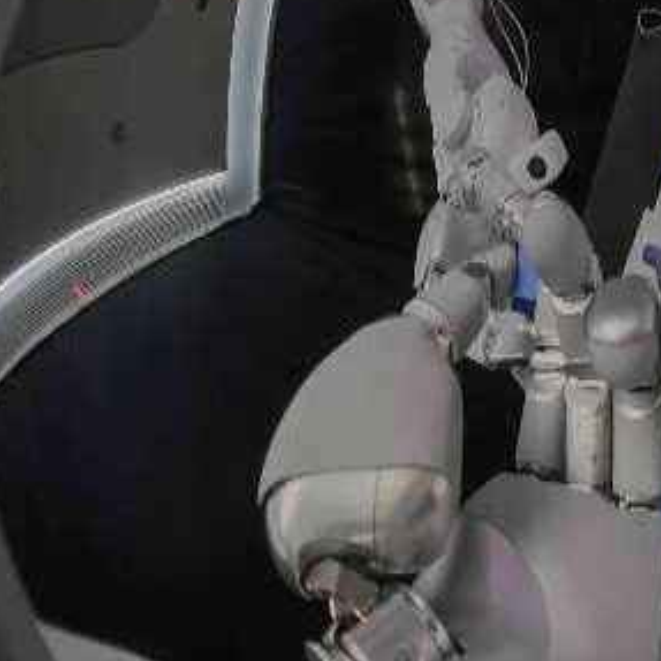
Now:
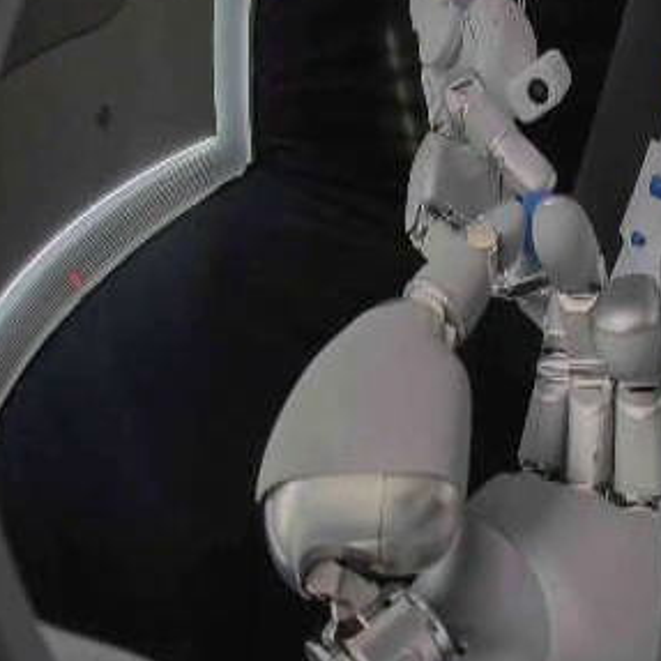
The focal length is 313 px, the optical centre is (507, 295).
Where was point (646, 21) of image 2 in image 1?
[641, 94]
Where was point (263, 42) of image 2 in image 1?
[277, 87]
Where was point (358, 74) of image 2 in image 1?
[366, 130]
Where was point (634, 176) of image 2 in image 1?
[629, 242]
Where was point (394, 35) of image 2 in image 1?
[403, 95]
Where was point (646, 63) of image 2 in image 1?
[641, 134]
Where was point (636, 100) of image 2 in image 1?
[632, 170]
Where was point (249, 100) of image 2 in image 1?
[260, 141]
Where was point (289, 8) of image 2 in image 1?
[303, 57]
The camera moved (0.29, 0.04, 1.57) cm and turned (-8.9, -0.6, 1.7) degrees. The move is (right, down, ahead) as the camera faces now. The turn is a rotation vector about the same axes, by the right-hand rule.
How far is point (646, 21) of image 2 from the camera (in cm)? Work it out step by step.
Match in image 1: (641, 94)
Lens distortion: too large to triangulate
Estimated depth ≈ 42.1 cm
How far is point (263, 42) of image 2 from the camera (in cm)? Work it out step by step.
Match in image 1: (277, 87)
Lens distortion: too large to triangulate
Estimated depth ≈ 99.9 cm
